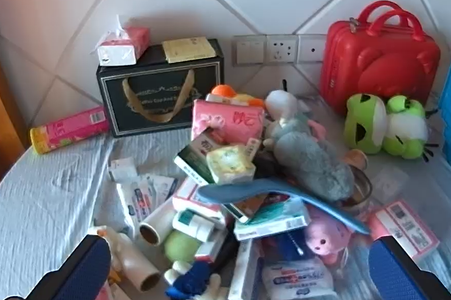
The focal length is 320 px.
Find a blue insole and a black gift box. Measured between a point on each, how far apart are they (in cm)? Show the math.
Blue insole: at (238, 192), depth ≈ 39.5 cm
Black gift box: at (159, 91), depth ≈ 67.5 cm
Offset in the image plane ≈ 25.2 cm
Depth offset = 67.5 - 39.5 = 28.0 cm
Total distance = √(offset in the image plane² + depth offset²) = √(25.2² + 28.0²) = 37.7 cm
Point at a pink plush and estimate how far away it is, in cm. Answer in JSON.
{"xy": [328, 236], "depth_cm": 44.1}
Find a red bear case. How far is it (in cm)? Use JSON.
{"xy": [379, 58], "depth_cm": 66.2}
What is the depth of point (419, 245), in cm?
45.6
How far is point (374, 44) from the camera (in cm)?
64.9
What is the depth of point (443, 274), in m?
0.459
